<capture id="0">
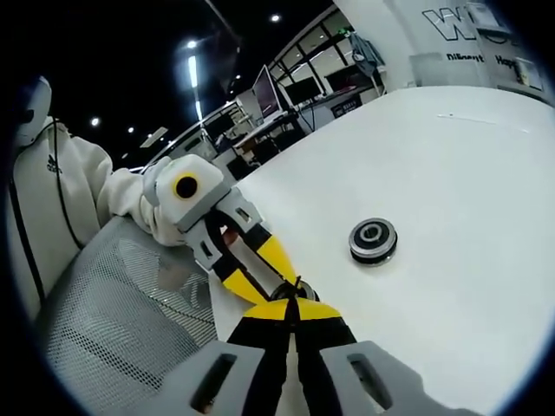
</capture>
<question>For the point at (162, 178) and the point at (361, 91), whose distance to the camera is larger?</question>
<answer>the point at (361, 91)</answer>
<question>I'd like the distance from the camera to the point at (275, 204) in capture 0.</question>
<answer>327 millimeters</answer>
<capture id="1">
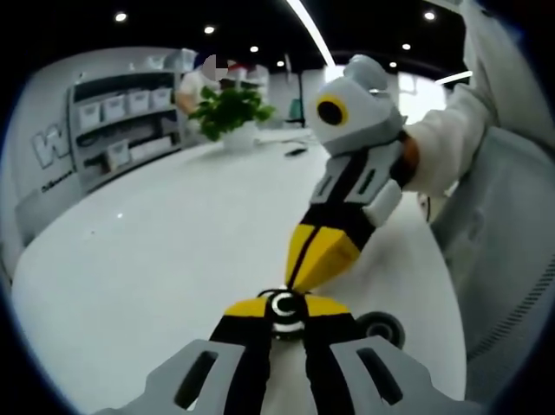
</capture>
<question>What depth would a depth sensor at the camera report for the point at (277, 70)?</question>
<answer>4010 millimeters</answer>
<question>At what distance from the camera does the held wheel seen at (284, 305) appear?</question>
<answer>116 millimeters</answer>
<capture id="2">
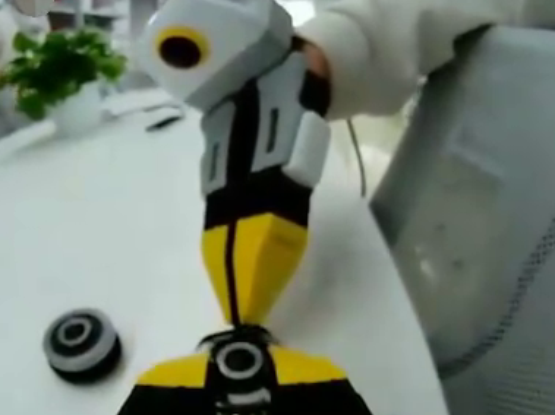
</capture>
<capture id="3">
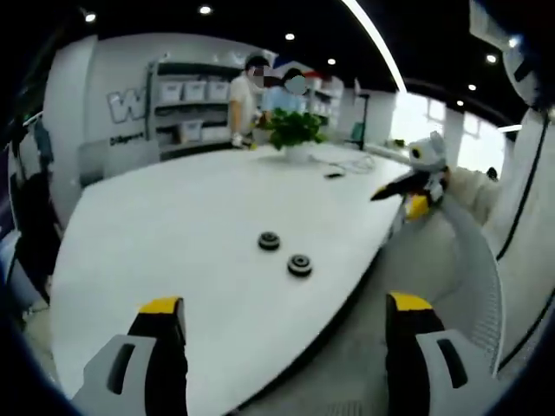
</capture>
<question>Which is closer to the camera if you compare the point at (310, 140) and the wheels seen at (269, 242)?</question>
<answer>the wheels seen at (269, 242)</answer>
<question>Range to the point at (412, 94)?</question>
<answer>3236 millimeters</answer>
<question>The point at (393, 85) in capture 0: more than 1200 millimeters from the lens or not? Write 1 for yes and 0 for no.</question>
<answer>1</answer>
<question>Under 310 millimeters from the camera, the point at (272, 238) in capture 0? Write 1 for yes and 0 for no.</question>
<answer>1</answer>
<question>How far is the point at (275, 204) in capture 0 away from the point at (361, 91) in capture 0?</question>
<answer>2359 millimeters</answer>
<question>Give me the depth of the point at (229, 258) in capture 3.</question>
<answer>321 millimeters</answer>
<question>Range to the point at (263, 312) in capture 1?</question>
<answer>85 millimeters</answer>
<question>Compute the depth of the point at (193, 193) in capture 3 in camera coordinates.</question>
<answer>562 millimeters</answer>
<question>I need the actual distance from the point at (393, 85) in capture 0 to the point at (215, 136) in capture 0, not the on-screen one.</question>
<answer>3295 millimeters</answer>
